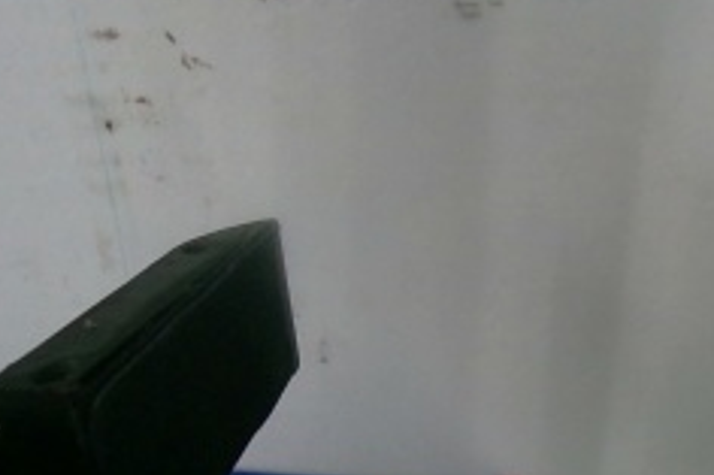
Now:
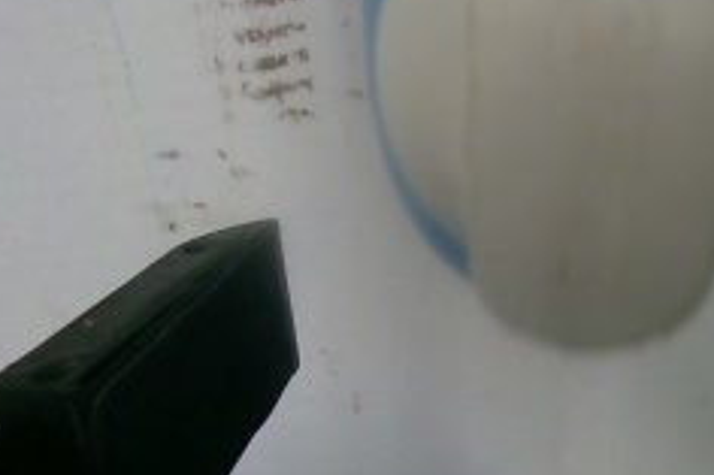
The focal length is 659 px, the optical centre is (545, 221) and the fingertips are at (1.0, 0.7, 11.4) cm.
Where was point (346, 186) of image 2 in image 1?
[320, 86]
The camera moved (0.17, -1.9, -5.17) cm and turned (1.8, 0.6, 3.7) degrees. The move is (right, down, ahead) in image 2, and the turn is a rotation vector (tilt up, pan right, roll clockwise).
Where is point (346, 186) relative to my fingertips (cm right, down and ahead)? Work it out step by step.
Match in image 1: (320, 86)
Lens distortion: small
Corrected for the turn = (320, 86) rotated by (-1.8, -0.6, -3.7) degrees = (306, 122)
Parallax in y = 122 - 186 = -64 px
Pixels from centre = 122 - 221 = -99 px
Depth = (focal length * move down - pixels from centre * move ahead) / parallax = (659 * (-1.9) - (-99) * (-5.17)) / (-64) = (-1252.1 - 511.83) / (-64) = -1763.93 / (-64) = 27.6 cm
Right of the camera = (x - centre x) * depth / focal length = (346 - 545) * 27.6 / 659 = -8.3 cm
Down from the camera = (y - centre y) * depth / focal length = (186 - 221) * 27.6 / 659 = -1.5 cm
From the fingertips = (right, down, depth) - fingertips = (-8.3, -1.5, 27.6) - (1.0, 0.7, 11.4) = (-9.3, -2.2, 16.2) cm
Is that point where the fingertips would close? no
